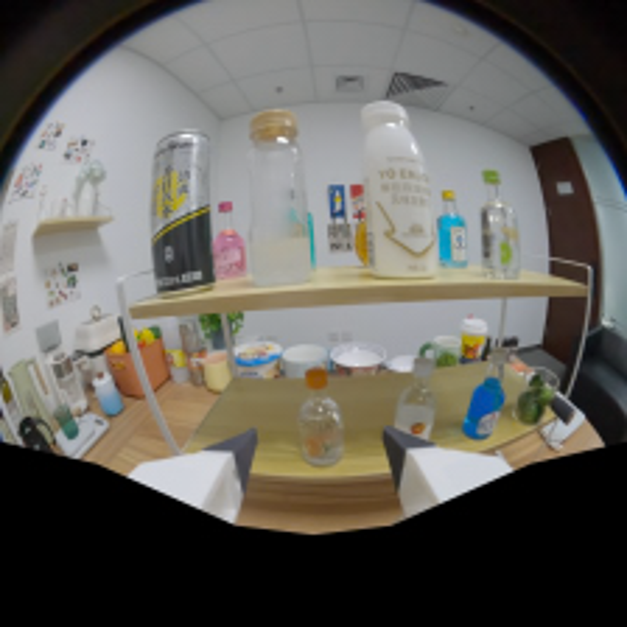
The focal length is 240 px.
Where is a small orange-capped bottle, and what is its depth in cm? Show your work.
Position in the image: (320, 426)
Edges: (300, 417), (340, 417)
Span in the image = 340 − 300 = 40 px
Real span ≈ 3.3 cm
Distance from the camera = focal length × real span / span in the image = 240 × 3.3 / 40 = 19.8 cm
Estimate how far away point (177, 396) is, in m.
0.602
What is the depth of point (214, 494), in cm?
6.3
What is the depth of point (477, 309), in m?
1.945
